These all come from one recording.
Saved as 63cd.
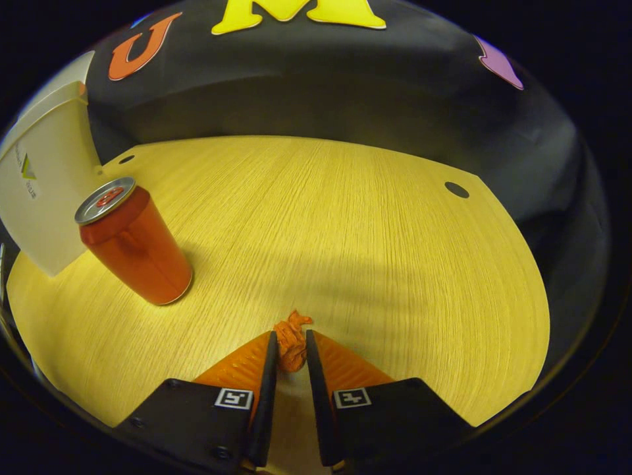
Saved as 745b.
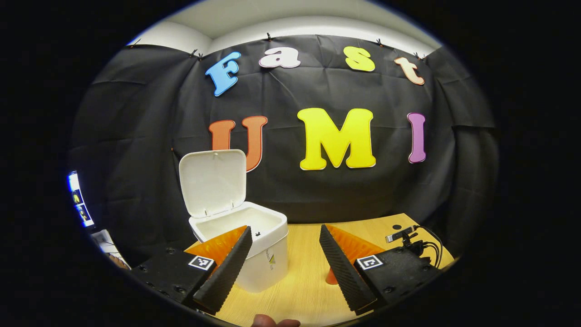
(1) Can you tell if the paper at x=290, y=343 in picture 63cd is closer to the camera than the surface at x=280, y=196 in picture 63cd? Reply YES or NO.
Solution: YES
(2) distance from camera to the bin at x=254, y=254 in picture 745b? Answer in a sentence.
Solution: The camera sees the bin at x=254, y=254 in picture 745b at a depth of 22.6 centimeters.
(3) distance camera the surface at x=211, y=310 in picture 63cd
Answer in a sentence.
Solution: The range from the camera to the surface at x=211, y=310 in picture 63cd is 15.4 centimeters.
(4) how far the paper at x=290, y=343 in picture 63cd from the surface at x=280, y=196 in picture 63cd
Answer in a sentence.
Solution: The distance of the paper at x=290, y=343 in picture 63cd from the surface at x=280, y=196 in picture 63cd is about 20.9 centimeters.
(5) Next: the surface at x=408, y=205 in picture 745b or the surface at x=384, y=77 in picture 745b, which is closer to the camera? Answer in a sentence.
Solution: Looking at the surface at x=408, y=205 in picture 745b and the surface at x=384, y=77 in picture 745b, what sits nearer the lens is the surface at x=384, y=77 in picture 745b.
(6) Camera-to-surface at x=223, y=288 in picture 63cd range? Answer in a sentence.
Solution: Measured from the camera, the surface at x=223, y=288 in picture 63cd is 17.2 centimeters away.
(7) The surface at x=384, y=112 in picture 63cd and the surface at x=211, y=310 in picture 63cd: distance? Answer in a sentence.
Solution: The vector from the surface at x=384, y=112 in picture 63cd to the surface at x=211, y=310 in picture 63cd has a length of 49.5 centimeters.
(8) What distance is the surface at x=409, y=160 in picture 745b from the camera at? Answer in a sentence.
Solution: The surface at x=409, y=160 in picture 745b is at a depth of 54.7 centimeters.
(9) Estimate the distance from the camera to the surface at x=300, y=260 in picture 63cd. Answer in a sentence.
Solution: Looking through the camera, the surface at x=300, y=260 in picture 63cd is about 20.2 centimeters away.
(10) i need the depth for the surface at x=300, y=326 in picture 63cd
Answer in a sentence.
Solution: The surface at x=300, y=326 in picture 63cd has a depth from the camera of 15.1 centimeters.
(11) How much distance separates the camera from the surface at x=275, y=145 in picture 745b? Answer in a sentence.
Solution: The surface at x=275, y=145 in picture 745b lies at roughly 62.9 centimeters from the camera.
